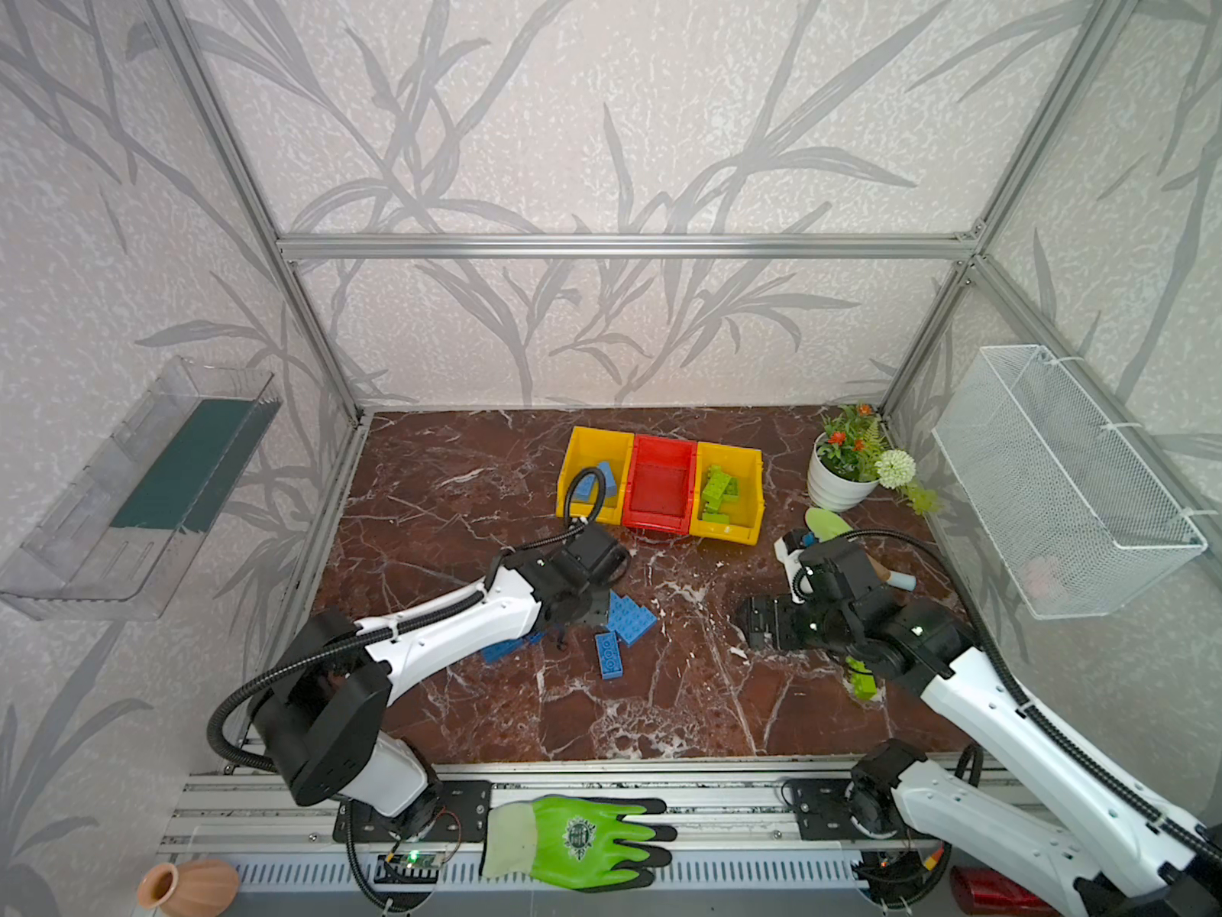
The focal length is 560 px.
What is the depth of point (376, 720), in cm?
44.0
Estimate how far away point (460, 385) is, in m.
1.221
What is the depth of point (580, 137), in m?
0.850
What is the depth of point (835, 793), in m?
0.757
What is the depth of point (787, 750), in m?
0.803
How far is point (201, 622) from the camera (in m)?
0.810
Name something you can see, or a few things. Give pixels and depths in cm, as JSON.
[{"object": "terracotta vase", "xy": [185, 888], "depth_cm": 61.4}, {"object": "green black work glove", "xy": [588, 845], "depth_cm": 71.0}, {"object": "clear acrylic shelf", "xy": [111, 547], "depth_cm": 64.8}, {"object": "white wire basket", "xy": [1071, 541], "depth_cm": 77.6}]
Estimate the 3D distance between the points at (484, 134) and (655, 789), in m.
0.981
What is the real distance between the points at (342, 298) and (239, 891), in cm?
91.0
